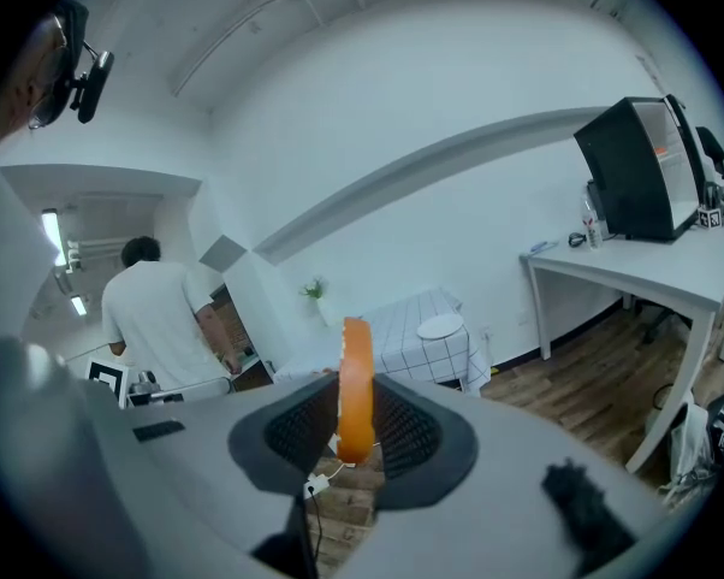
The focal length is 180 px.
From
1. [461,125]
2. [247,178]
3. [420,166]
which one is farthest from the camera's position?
[247,178]

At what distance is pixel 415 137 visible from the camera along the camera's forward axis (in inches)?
28.94

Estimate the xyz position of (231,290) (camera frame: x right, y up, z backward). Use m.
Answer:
(-1.040, -0.018, -1.261)

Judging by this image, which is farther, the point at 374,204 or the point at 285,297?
the point at 285,297

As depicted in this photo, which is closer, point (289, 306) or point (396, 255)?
point (396, 255)

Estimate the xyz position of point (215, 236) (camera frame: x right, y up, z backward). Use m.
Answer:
(-0.986, 0.350, -0.993)

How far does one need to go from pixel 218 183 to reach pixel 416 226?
1450 millimetres

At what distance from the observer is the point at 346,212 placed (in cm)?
106.2

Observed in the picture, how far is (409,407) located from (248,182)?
4.946 feet

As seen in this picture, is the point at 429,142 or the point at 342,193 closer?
the point at 429,142

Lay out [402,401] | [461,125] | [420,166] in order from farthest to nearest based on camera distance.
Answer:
[420,166] → [461,125] → [402,401]

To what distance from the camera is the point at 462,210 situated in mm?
889

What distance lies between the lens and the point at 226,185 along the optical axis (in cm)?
107.3

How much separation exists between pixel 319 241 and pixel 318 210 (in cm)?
20.9

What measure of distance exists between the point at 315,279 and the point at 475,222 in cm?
103.7

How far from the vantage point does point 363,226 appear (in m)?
1.058

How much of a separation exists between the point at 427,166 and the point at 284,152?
89.0 cm

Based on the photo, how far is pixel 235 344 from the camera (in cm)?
172.6

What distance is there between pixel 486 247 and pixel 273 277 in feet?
4.631

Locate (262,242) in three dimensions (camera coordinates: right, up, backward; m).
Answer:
(-0.673, 0.315, -1.112)

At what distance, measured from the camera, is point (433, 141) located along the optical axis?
716 mm

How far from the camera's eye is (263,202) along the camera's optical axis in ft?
3.406

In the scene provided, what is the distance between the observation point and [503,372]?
1.012 metres
